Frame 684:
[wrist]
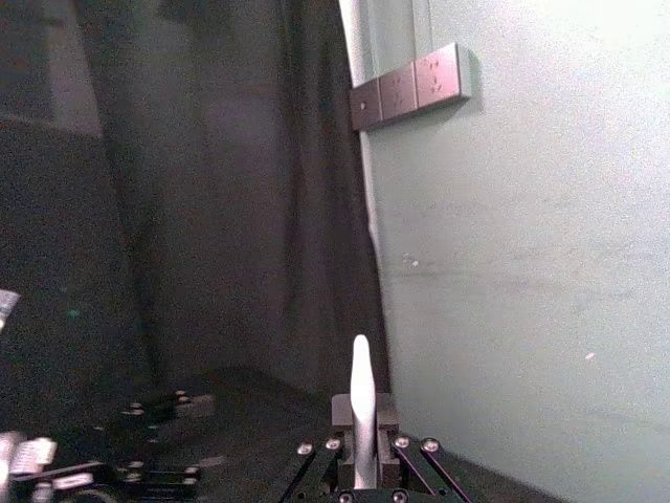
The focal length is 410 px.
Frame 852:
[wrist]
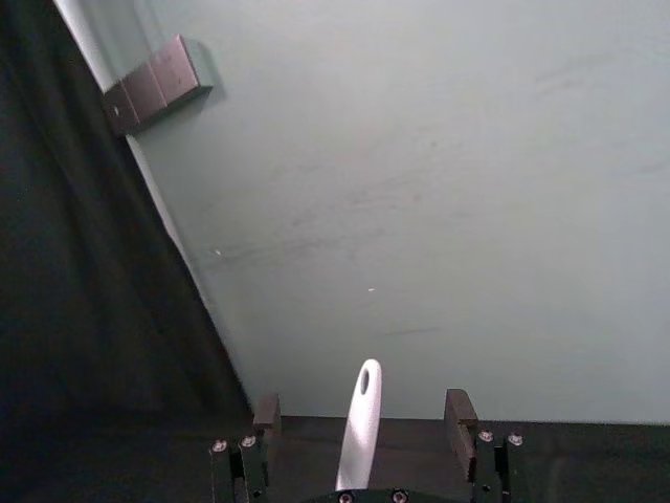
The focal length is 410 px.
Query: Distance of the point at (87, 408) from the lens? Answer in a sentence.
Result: The point at (87, 408) sits about 78.3 centimeters away.
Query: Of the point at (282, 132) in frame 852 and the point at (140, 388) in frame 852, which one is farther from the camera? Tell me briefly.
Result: The point at (140, 388) in frame 852, I'd say.
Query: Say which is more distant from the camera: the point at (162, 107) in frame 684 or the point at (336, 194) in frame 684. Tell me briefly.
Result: Farther: the point at (336, 194) in frame 684
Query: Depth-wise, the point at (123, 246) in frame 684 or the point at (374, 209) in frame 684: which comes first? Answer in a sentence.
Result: The nearer one is the point at (123, 246) in frame 684.
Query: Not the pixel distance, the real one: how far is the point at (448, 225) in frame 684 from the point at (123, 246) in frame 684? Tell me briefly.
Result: Estimated: 59.7 centimeters.
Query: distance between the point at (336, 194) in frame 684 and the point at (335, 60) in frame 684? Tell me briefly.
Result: Around 28.3 centimeters.
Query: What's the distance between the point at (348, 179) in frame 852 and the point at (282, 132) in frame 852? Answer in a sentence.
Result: I'd say 14.4 centimeters.
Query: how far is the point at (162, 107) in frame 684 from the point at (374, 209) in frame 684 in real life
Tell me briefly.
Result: Around 46.3 centimeters.
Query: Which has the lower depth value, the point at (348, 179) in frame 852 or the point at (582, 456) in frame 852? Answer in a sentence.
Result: The point at (582, 456) in frame 852 is the nearer one.
